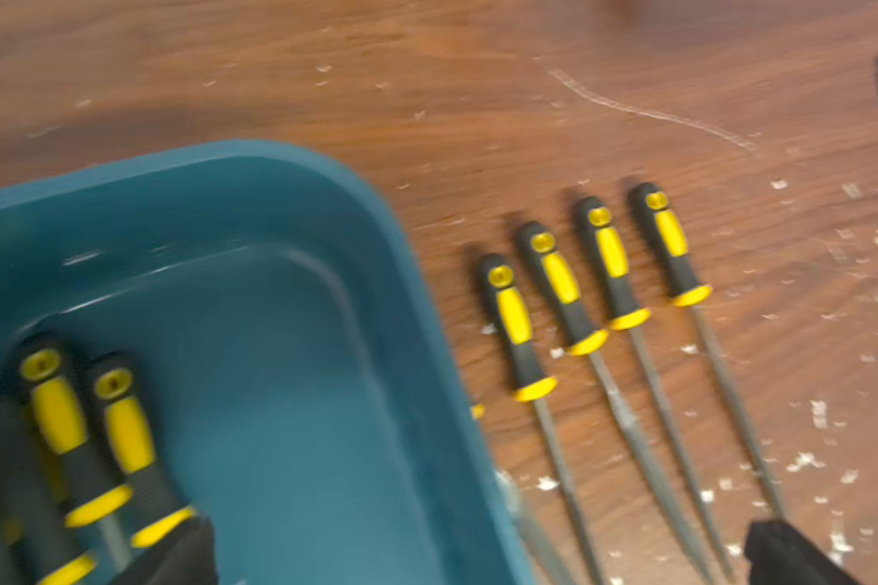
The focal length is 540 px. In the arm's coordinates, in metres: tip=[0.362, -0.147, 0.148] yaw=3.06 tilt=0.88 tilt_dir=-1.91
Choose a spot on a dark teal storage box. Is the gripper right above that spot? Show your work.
Dark teal storage box: at (227, 259)
Where the gripper would land: (372, 487)
Error right in the image: about -0.065 m
Error up in the image: about 0.080 m
Image right, in the arm's axes = (cos(yaw), sin(yaw)) = (cos(3.06), sin(3.06)) = (-0.997, 0.082)
Image up, in the arm's axes = (-sin(yaw), cos(yaw)) = (-0.082, -0.997)
Move = error right * image right + error up * image up = -0.065 * (-0.997, 0.082) + 0.080 * (-0.082, -0.997) = (0.058, -0.085) m
Goal = tip + move = (0.362, -0.147) + (0.058, -0.085) = (0.420, -0.232) m
Length of the move = sqrt(0.058^2 + (-0.085)^2) = 0.103 m
Lined up (within 0.02 m)? 0.103 >= 0.02, so no
